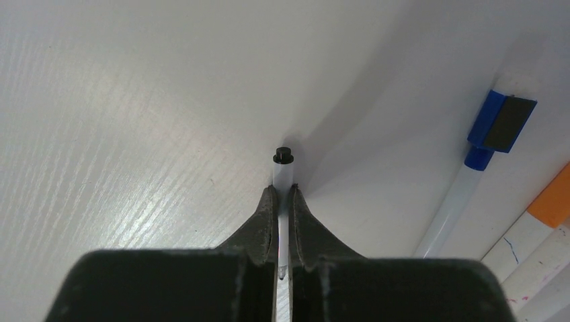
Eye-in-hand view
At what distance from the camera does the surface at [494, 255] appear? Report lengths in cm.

15.0 centimeters

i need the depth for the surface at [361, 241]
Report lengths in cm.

16.0 centimeters

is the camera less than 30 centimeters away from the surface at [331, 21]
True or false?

True

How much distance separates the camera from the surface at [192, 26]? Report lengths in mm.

118 millimeters

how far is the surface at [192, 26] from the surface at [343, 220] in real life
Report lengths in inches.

4.6 inches

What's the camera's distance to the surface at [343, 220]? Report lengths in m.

0.155 meters

